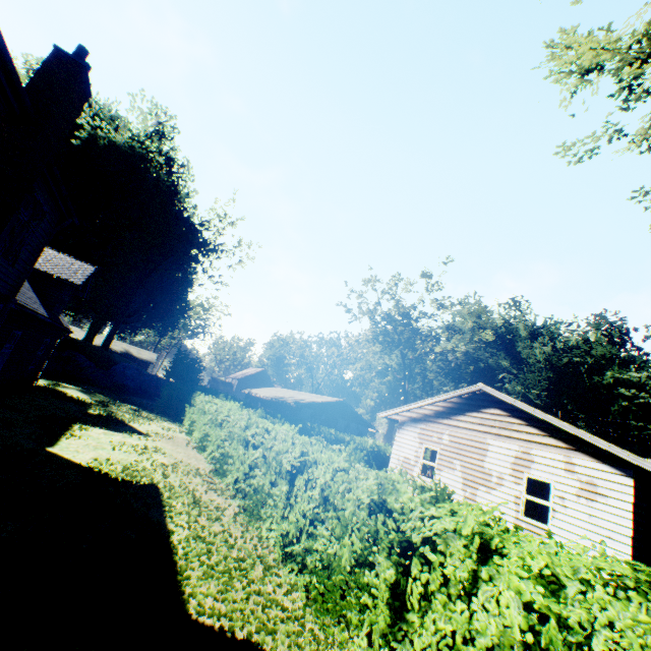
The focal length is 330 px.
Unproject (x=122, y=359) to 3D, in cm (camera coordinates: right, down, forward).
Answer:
(-2122, 356, 3403)

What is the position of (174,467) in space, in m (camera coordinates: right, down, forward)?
(-4.89, 4.59, 10.54)

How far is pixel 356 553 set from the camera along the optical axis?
548 centimetres

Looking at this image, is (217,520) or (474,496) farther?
(474,496)

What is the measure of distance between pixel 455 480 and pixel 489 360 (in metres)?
54.7

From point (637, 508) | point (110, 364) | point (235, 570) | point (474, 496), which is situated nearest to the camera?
point (235, 570)

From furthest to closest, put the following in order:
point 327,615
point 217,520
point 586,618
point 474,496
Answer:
point 474,496 → point 217,520 → point 327,615 → point 586,618

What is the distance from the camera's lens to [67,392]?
18281mm

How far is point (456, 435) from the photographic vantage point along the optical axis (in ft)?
50.1

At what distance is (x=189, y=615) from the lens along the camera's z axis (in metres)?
4.34

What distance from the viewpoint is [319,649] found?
174 inches

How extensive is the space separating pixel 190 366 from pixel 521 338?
61.2 metres

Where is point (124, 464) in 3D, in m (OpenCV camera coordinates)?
(-5.81, 4.02, 9.41)

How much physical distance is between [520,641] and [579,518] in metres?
10.2

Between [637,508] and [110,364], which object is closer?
[637,508]

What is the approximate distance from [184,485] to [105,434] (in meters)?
5.66

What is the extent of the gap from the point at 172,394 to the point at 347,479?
20.0 m

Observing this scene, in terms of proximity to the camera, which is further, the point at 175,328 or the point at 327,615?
the point at 175,328

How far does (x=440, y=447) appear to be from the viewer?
1572 centimetres

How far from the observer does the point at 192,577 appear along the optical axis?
517cm

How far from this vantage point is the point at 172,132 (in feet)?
124

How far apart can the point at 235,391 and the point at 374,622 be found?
7641cm

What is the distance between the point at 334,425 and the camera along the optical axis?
38.6 meters
